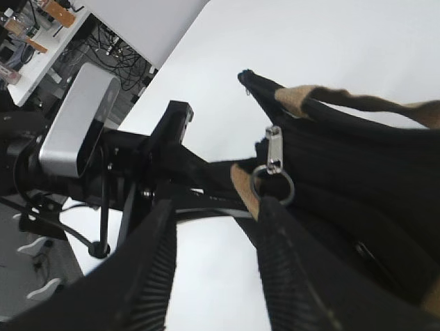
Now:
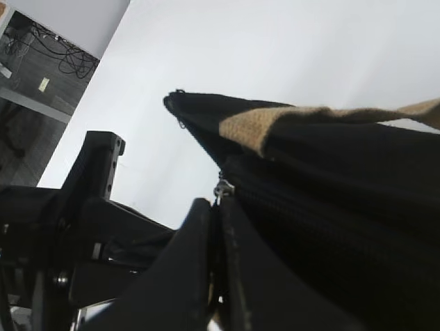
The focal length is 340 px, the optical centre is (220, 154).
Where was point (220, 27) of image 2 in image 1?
[268, 47]
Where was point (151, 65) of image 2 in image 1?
[204, 75]
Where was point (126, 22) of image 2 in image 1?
[185, 39]
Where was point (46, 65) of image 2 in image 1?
hidden
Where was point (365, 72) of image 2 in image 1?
[390, 90]
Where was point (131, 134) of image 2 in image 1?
hidden
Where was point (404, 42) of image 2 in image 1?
[424, 68]
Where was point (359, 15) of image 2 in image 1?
[389, 44]
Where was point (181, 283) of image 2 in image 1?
on the gripper
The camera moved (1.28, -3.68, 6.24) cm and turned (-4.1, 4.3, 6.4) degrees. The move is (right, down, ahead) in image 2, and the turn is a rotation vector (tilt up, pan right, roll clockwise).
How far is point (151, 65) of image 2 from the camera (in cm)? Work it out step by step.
Same point in image 1: (204, 75)
Lens distortion: small
Without the rotation = (204, 75) rotated by (4.1, -4.3, -6.4) degrees = (167, 52)
Parallax in x = 167 - 151 = 16 px
Pixels from centre = 167 - 220 = -53 px
Depth = (focal length * move right - pixels from centre * move ahead) / parallax = (340 * 1.28 - (-53) * 6.24) / 16 = (435.2 - (-330.72)) / 16 = 765.92 / 16 = 47.9 cm
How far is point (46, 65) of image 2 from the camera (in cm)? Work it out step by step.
Same point in image 1: hidden, so can't triangulate
Depth ~ 251.4 cm
